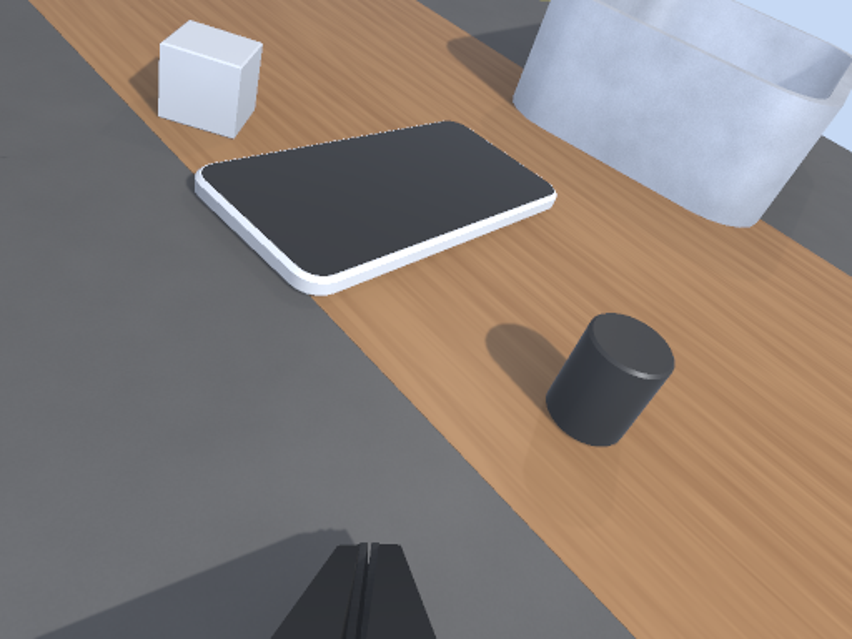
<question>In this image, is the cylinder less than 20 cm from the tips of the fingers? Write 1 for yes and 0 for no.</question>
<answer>1</answer>
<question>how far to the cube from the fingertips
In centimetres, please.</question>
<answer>19.8 cm.</answer>
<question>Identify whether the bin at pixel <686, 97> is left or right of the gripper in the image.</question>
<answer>Right.</answer>
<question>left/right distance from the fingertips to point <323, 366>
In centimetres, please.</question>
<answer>Left by 1.7 cm.</answer>
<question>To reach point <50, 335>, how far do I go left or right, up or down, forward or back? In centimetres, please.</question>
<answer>Left by 8.6 cm, up by 3.9 cm, forward by 4.2 cm.</answer>
